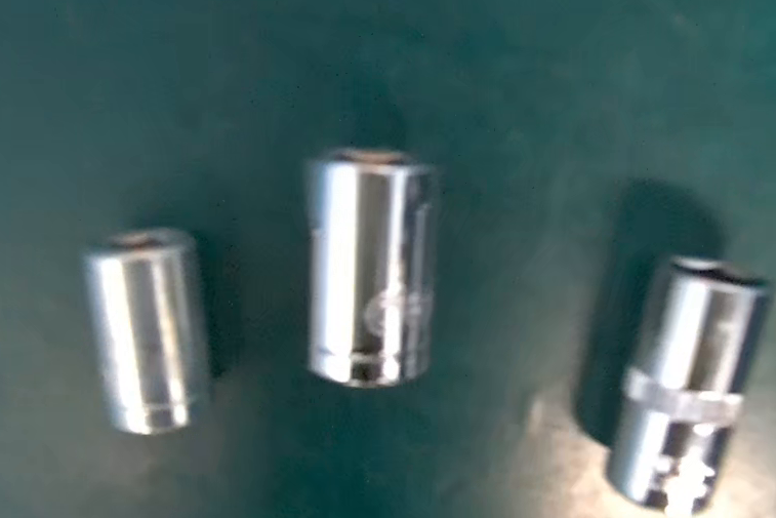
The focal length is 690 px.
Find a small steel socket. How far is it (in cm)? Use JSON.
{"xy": [707, 304], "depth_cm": 7.1}
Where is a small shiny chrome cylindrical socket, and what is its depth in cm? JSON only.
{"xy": [147, 308], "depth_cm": 7.0}
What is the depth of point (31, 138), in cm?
7.2
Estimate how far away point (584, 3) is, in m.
0.07
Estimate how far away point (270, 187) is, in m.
0.07
